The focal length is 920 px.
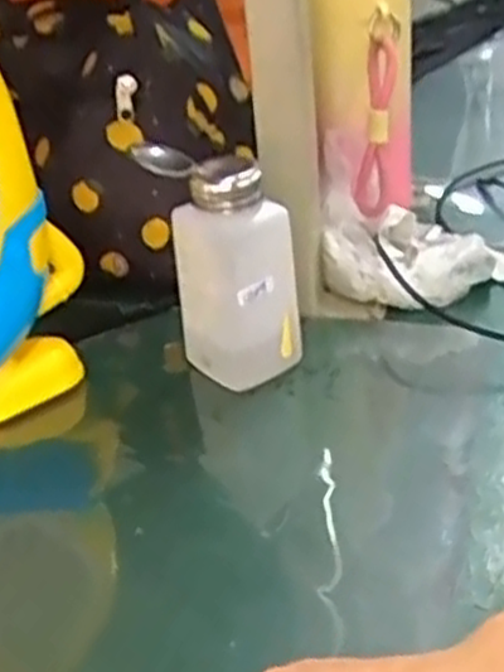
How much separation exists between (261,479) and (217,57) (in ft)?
0.976

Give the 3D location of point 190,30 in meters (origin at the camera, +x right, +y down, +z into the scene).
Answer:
(-0.043, -0.217, 0.674)

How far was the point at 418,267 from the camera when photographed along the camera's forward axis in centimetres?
60.2

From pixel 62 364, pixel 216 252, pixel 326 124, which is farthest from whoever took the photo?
pixel 326 124

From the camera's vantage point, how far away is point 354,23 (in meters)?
0.598

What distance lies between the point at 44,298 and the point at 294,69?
7.73 inches

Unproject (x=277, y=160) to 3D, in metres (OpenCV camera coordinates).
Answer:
(0.016, -0.106, 0.564)

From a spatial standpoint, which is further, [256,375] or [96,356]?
[96,356]

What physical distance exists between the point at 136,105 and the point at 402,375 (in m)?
0.247

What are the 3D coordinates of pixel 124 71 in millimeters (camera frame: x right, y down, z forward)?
(-78, -162, 583)

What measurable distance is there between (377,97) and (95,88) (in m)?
0.180

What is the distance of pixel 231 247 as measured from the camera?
50.2 centimetres

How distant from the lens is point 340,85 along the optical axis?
2.024 ft

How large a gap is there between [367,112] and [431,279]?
119 millimetres

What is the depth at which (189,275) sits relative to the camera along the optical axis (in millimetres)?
524

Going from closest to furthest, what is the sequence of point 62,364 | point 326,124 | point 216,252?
point 216,252, point 62,364, point 326,124

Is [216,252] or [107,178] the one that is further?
[107,178]

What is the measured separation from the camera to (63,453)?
574 millimetres

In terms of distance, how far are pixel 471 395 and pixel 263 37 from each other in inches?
9.40

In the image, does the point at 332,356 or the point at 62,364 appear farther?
the point at 332,356

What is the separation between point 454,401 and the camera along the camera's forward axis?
54.9 centimetres

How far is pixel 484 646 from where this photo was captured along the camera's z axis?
26.7 cm

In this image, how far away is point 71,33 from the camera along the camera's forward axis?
608 mm
